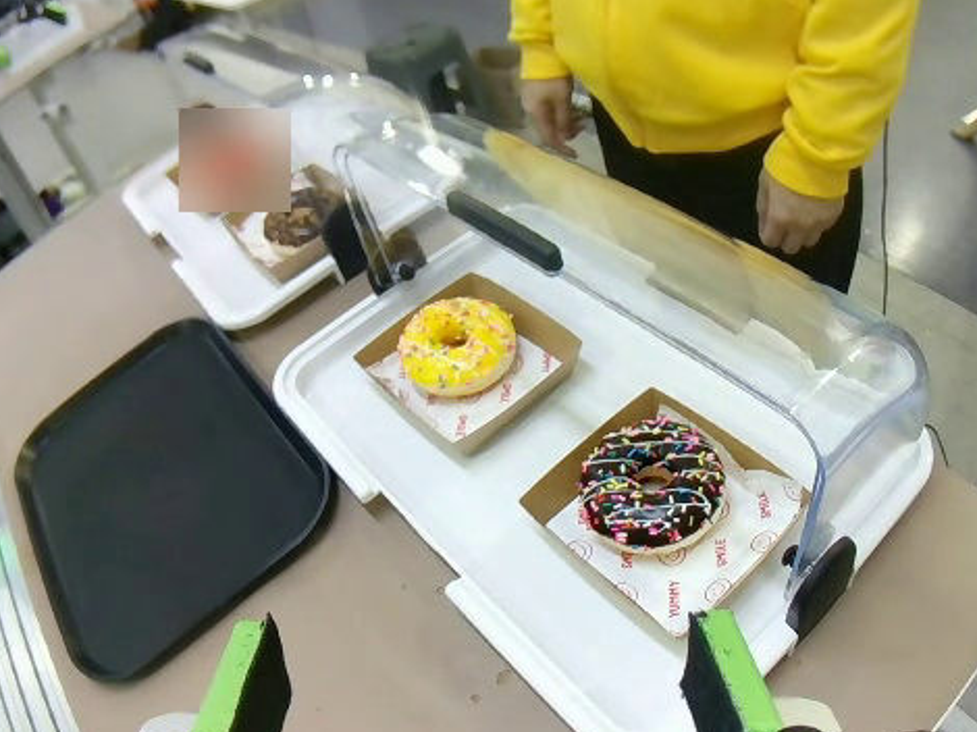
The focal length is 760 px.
Would the black tray located at (x=169, y=487) be cut away before the middle if you cropped the photo bit by bit from its left side?
=> yes
Which side of the image centre has room free of the black tray located at (x=169, y=487), left or right?
=> right
